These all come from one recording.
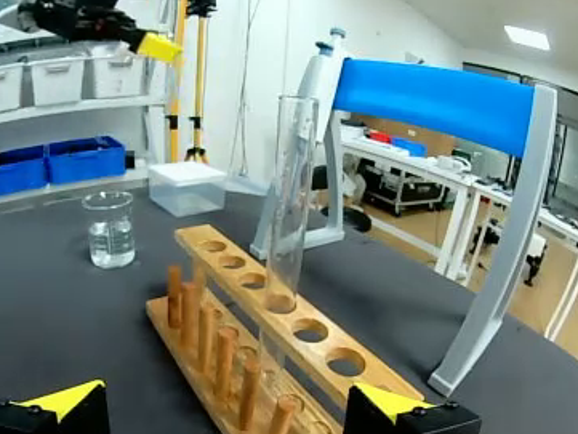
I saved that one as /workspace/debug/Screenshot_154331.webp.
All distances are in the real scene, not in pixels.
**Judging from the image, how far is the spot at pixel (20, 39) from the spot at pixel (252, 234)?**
159.6cm

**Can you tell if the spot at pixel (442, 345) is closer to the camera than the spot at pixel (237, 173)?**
Yes

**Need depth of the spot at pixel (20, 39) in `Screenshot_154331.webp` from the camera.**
107.1cm

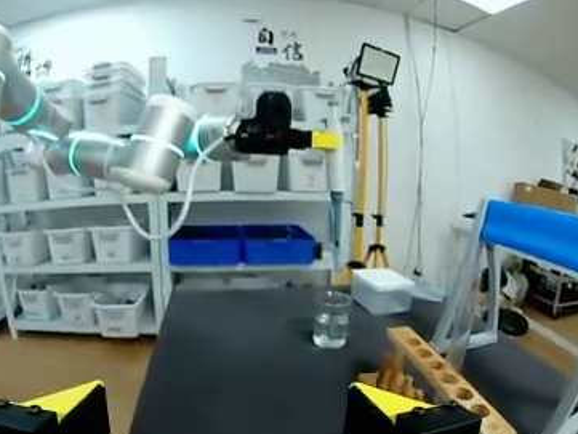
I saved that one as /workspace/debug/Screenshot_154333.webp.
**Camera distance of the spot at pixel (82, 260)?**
177.9cm

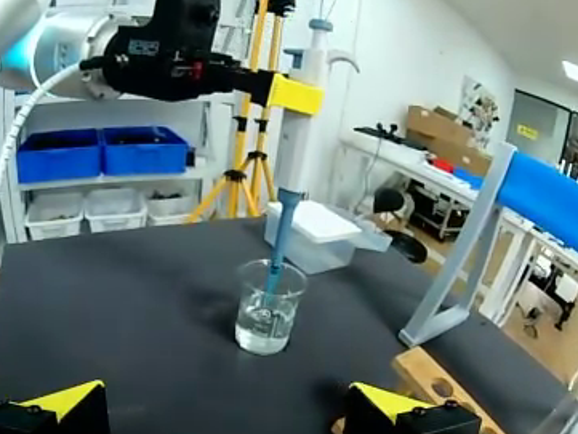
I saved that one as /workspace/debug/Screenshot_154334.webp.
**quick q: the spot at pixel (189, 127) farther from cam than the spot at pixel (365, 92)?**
No

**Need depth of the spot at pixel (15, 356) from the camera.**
23.1cm

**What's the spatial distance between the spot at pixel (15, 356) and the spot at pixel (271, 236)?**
42.3cm

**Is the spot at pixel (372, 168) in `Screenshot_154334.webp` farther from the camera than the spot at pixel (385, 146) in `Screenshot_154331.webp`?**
Yes

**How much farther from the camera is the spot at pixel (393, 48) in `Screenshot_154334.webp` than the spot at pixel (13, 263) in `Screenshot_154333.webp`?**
121.9cm

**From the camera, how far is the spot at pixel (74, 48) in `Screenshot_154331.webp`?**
156.4cm

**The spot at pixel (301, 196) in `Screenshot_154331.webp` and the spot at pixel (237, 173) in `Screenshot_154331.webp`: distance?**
269.8cm

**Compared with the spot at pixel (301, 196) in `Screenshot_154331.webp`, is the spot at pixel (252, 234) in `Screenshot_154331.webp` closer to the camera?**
No

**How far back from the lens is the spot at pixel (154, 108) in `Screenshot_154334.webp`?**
196.1cm

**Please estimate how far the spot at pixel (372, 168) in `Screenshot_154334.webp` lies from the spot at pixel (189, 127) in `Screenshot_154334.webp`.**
174.5cm

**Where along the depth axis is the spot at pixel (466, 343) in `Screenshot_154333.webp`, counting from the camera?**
28.8cm

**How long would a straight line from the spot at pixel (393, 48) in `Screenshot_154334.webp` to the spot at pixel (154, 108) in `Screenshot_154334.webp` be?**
227.1cm

